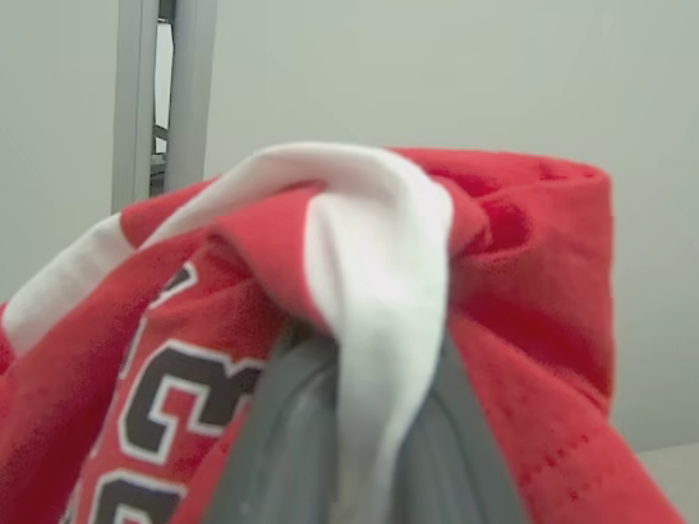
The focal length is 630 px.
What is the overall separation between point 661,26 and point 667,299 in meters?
0.419

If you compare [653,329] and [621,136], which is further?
[653,329]

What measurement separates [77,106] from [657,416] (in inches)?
38.99

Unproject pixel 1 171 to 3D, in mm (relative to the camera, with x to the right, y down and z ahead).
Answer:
(-288, -75, 522)

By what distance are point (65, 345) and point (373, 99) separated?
0.559 m

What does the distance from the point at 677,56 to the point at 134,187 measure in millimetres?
694

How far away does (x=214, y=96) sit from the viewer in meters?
0.572

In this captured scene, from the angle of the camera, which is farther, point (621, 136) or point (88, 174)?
point (621, 136)

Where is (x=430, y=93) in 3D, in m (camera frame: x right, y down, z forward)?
(0.087, -0.181, 0.659)

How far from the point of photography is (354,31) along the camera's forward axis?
602mm

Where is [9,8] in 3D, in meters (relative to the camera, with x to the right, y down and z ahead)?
(-0.267, -0.199, 0.483)

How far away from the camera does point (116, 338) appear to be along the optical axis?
111 mm

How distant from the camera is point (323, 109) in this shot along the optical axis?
617 mm

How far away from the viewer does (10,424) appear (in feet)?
0.381

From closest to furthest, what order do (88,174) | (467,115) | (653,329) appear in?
(88,174) → (467,115) → (653,329)

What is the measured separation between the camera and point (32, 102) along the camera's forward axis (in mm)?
513

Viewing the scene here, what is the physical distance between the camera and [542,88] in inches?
28.23

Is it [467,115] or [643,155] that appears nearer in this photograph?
[467,115]

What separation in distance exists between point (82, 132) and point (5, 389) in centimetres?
47.1

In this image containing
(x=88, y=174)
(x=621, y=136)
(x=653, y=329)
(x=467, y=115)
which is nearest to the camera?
(x=88, y=174)

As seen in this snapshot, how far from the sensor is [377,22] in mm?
607

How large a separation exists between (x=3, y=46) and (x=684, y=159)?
836 mm

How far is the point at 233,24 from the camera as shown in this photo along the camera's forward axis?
556mm
